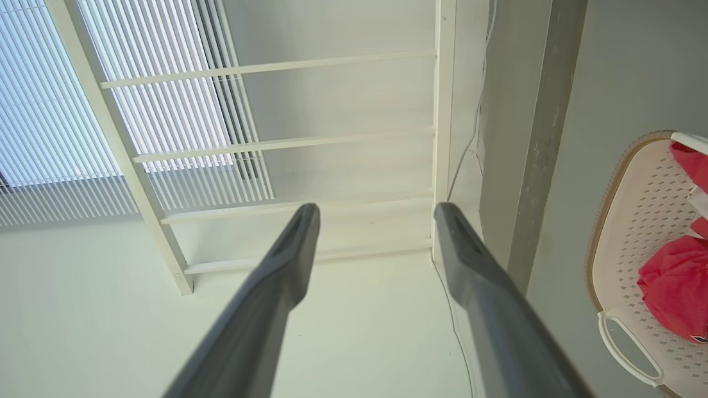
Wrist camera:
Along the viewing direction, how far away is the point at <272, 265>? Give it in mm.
87 millimeters
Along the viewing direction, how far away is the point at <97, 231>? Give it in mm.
1197 millimeters
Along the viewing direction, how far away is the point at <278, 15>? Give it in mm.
908 millimeters
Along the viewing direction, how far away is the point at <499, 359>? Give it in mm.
65 millimeters
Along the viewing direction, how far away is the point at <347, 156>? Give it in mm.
1117 millimeters
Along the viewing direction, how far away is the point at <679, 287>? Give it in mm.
355 millimeters
